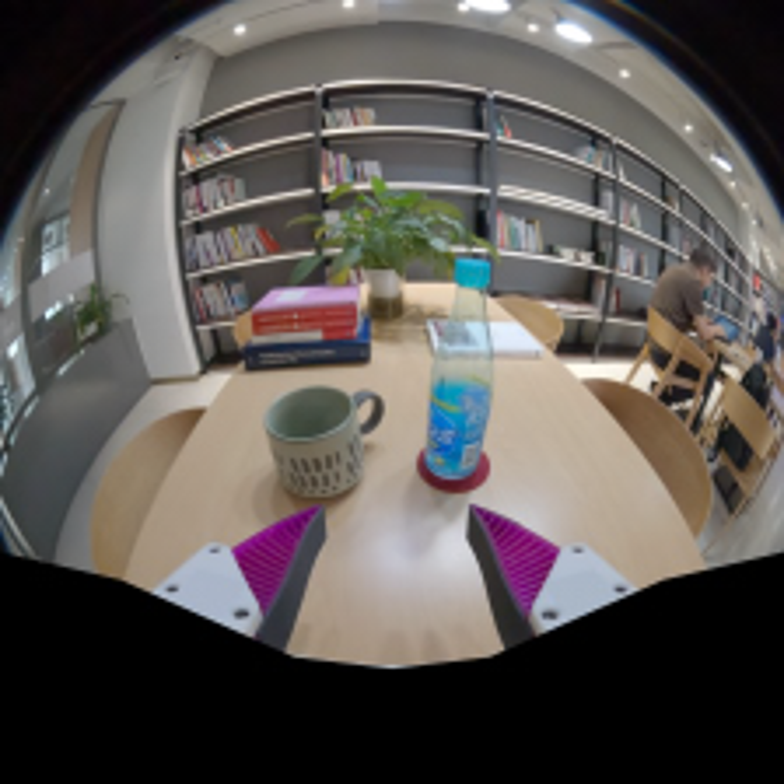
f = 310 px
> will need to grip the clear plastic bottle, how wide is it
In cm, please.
Somewhere near 5.4 cm.
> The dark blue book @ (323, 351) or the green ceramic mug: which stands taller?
The green ceramic mug is taller.
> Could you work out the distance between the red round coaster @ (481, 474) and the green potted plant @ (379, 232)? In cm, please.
Straight line: 52.3 cm.
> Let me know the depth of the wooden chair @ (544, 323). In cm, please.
Its depth is about 94.9 cm.
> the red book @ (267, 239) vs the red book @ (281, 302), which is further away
Looks like the red book @ (267, 239).
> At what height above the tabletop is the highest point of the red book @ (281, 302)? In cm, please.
It reaches 12.1 cm.
